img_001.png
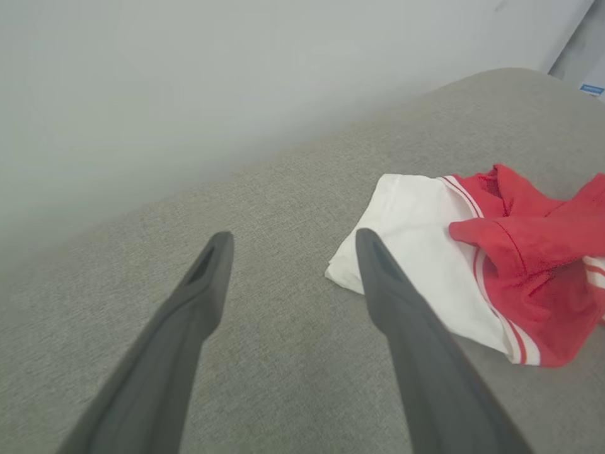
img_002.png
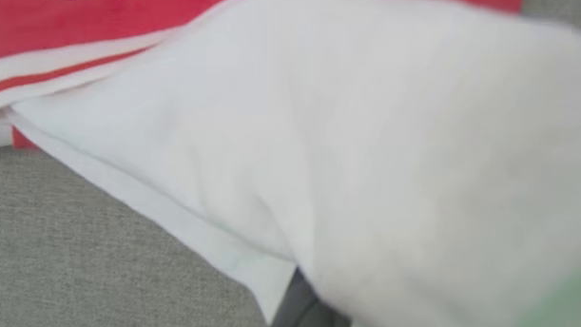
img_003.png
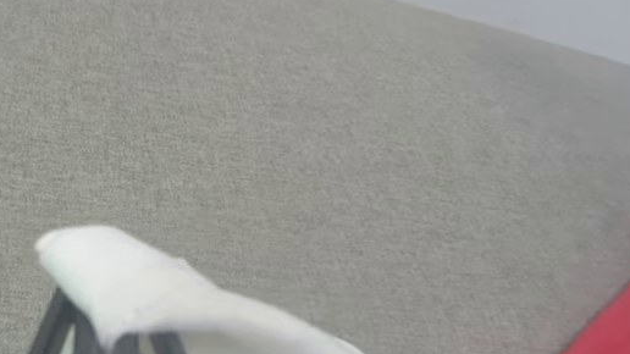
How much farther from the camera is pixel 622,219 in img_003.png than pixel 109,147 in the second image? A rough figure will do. 26 centimeters
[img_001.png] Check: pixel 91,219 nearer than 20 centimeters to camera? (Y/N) N
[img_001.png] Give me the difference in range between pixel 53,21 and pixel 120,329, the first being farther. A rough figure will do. 5 centimeters
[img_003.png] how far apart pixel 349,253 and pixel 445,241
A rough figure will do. 6 centimeters
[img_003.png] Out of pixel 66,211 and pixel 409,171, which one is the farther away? pixel 409,171
